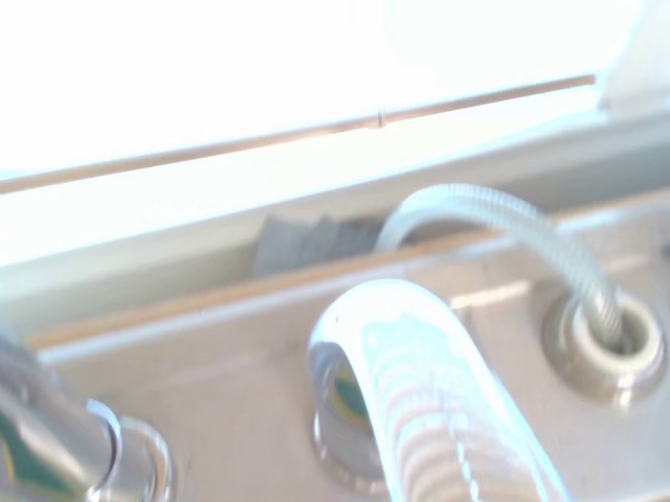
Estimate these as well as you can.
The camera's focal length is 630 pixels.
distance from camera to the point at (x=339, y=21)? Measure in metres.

0.423 metres

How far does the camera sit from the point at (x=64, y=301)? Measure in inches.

19.6 inches

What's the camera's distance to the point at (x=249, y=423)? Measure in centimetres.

40.2 centimetres

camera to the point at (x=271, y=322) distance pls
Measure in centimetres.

42.8 centimetres

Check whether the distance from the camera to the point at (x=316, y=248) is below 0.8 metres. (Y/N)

Y

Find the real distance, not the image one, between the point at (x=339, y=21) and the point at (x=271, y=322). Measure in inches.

8.2 inches

